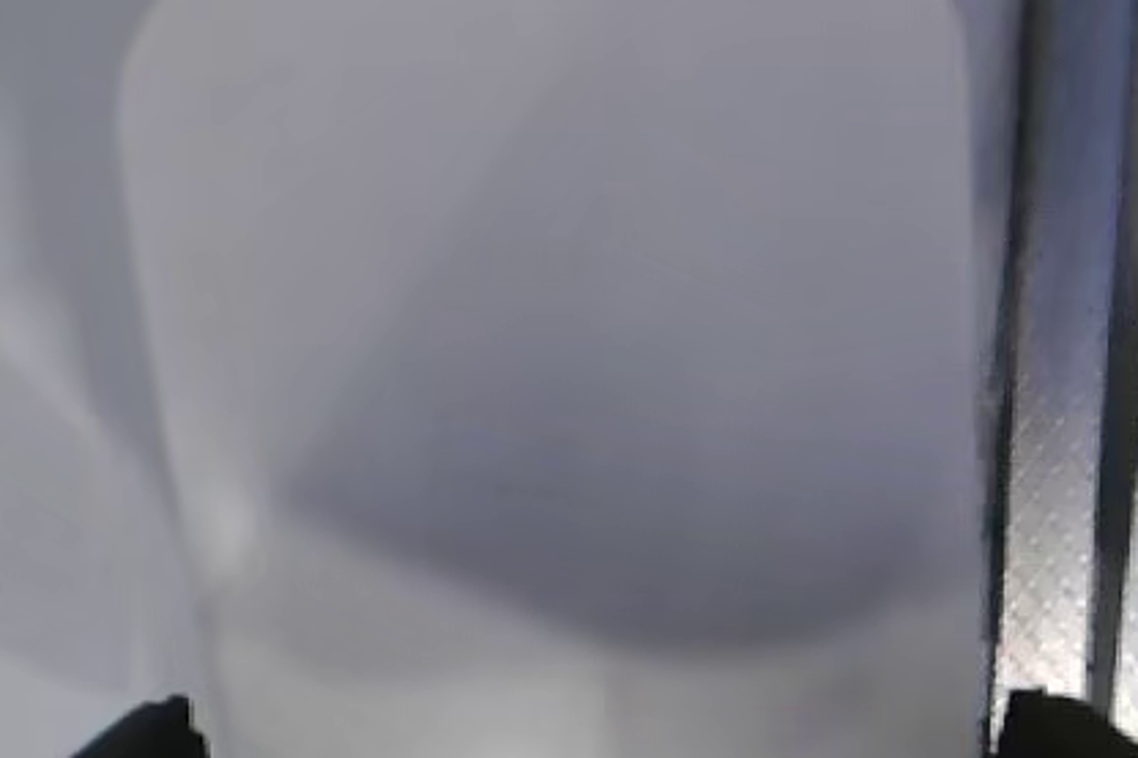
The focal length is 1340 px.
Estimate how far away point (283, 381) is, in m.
0.14
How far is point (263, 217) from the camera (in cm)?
13.0
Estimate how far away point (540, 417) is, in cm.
13.6
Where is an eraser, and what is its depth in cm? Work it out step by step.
Location: (553, 414)
Opposite edges: (196, 562), (981, 541)
Size in the image = √((981 - 196)² + (562 - 541)²) = 785 px
Actual size ≈ 8.5 cm
Distance from the camera = focal length · actual size / size in the image = 1340 · 8.5 / 785 = 14.5 cm
